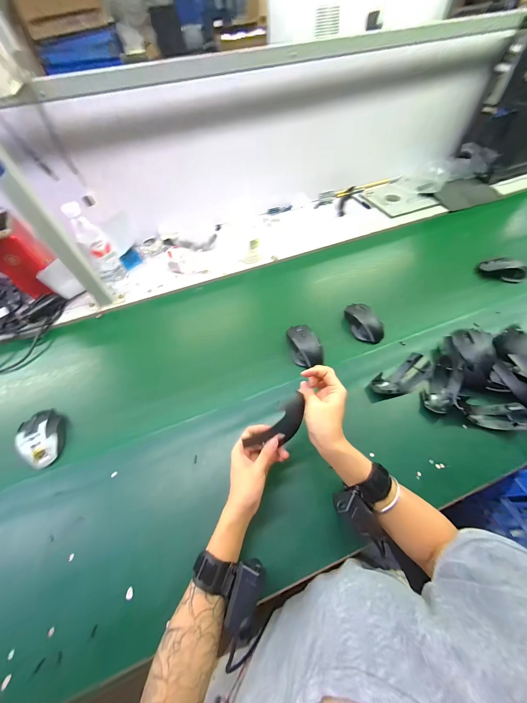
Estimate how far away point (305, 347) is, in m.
0.562
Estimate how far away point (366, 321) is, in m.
0.591
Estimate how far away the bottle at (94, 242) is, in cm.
65.7
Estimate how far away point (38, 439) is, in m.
0.473
